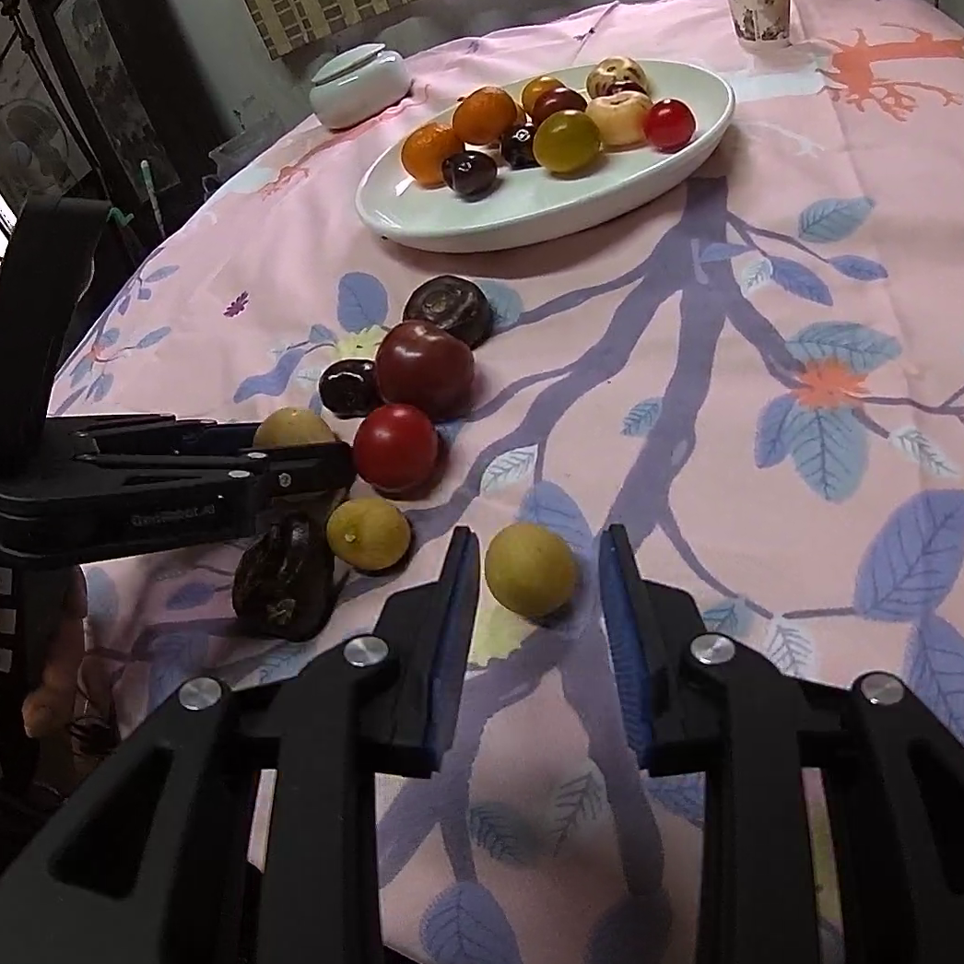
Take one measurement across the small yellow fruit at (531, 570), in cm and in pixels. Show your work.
Actual size ≈ 2.5 cm
Edge pixels: (510, 611), (552, 532)
Apparent size = √((552 − 510)² + (611 − 532)²) = 89 px
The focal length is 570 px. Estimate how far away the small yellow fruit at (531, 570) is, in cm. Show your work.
Distance = focal length × actual size / apparent size = 570 × 2.5 / 89 = 16.0 cm
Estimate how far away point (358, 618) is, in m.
0.171
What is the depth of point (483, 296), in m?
0.259
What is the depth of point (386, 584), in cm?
18.1
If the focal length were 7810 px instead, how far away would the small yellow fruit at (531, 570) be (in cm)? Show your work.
Distance = focal length × actual size / apparent size = 7810 × 2.5 / 89 = 219.4 cm
